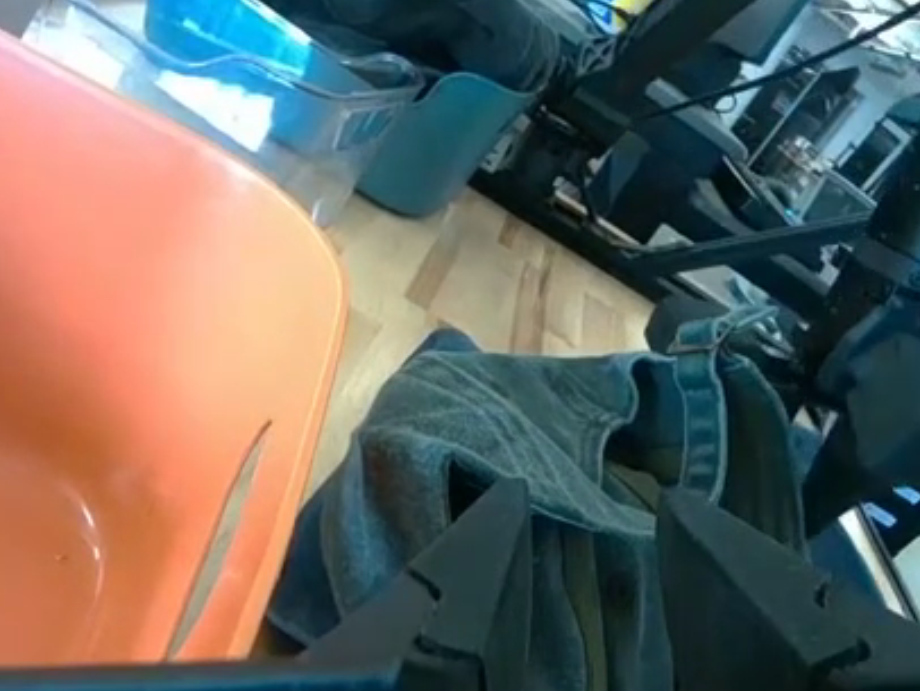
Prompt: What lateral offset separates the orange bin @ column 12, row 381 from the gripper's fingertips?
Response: left by 16.8 cm

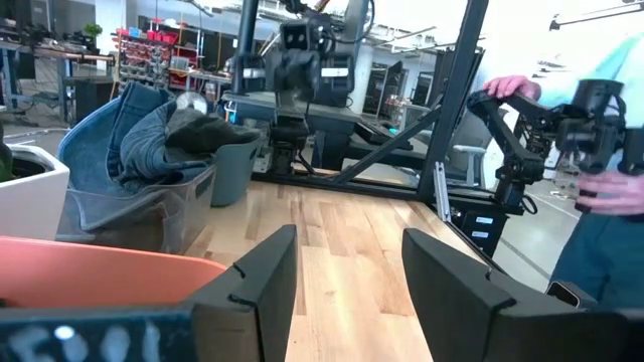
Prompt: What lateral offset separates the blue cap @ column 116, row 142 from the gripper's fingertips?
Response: left by 26.2 cm

